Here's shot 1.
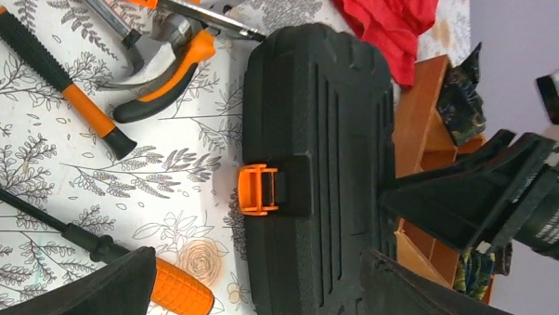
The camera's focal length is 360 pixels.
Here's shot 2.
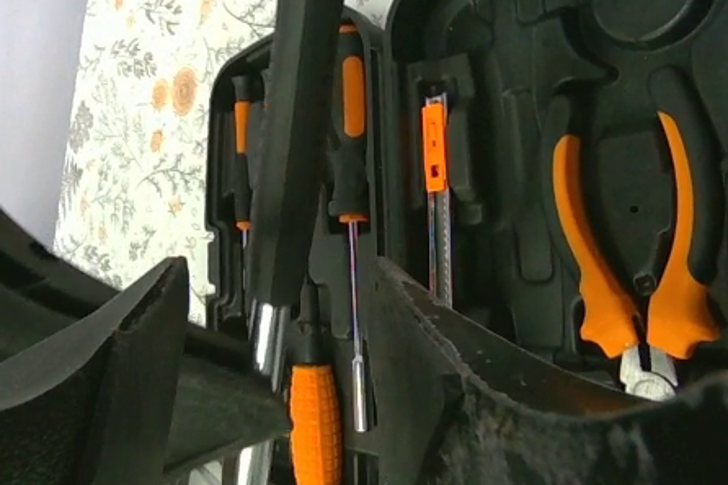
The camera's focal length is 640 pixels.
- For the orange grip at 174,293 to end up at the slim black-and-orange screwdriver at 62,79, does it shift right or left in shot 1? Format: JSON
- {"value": "left"}
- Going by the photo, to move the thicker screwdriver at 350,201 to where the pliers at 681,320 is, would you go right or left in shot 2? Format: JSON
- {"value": "right"}
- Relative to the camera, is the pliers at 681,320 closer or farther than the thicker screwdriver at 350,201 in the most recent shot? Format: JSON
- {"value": "closer"}
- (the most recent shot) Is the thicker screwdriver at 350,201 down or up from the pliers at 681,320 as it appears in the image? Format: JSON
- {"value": "up"}
